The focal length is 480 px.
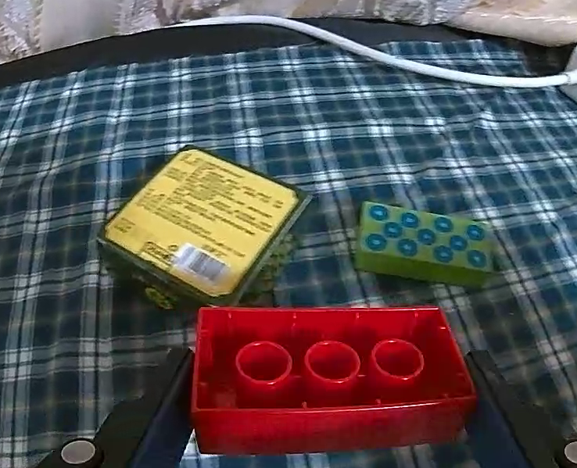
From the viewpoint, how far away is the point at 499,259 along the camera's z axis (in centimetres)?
21.3

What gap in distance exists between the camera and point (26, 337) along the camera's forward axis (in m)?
0.180

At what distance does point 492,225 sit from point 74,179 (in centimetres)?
21.8

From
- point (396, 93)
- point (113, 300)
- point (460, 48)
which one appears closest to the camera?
point (113, 300)

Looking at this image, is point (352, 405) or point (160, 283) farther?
point (160, 283)

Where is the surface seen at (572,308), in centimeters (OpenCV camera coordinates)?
(13.2, 3.5, 19.5)

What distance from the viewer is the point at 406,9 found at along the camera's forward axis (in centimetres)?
31.7

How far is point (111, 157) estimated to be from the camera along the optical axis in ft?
0.814

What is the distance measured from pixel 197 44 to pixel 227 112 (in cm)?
8.7

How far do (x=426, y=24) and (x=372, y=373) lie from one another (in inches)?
12.32

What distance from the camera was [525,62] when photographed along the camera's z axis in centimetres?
33.7

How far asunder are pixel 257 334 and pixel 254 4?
0.296 m

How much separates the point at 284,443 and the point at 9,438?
0.409 feet

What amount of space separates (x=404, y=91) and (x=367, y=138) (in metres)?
0.061

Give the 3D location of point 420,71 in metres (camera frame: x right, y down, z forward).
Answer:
(0.087, -0.109, 0.301)

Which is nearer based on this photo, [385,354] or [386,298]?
[385,354]

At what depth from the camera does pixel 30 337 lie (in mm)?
180

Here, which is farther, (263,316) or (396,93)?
(396,93)

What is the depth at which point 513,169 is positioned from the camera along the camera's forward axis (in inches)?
10.04

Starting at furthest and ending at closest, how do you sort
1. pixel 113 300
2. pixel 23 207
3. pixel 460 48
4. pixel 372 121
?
1. pixel 460 48
2. pixel 372 121
3. pixel 23 207
4. pixel 113 300

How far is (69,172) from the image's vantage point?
0.794ft

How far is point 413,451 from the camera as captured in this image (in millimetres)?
157

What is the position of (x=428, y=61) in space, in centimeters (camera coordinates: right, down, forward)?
(10.1, -12.7, 32.7)
